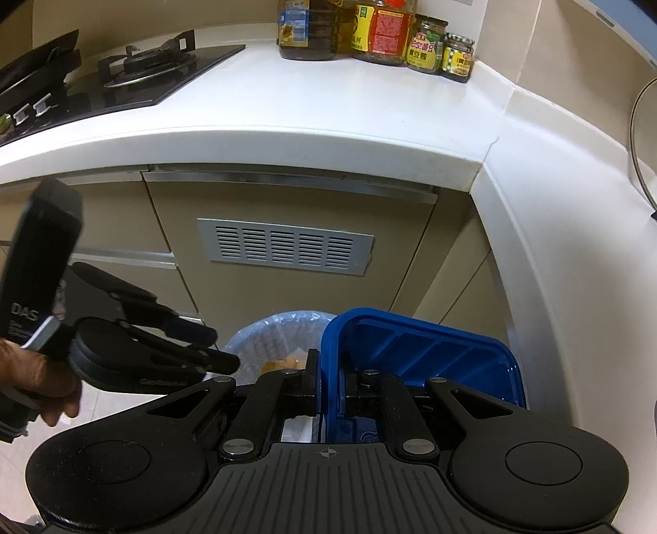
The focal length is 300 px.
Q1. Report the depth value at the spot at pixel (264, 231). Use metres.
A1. I'd estimate 0.378 metres.

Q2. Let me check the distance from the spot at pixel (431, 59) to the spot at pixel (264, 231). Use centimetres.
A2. About 46.6 centimetres.

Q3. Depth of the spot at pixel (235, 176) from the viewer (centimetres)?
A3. Somewhere near 30.4 centimetres.

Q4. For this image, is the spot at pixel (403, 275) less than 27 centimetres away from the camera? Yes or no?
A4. No

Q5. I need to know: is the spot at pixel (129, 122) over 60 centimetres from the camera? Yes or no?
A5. No

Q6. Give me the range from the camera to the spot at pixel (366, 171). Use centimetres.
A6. Somewhere near 27.6 centimetres.

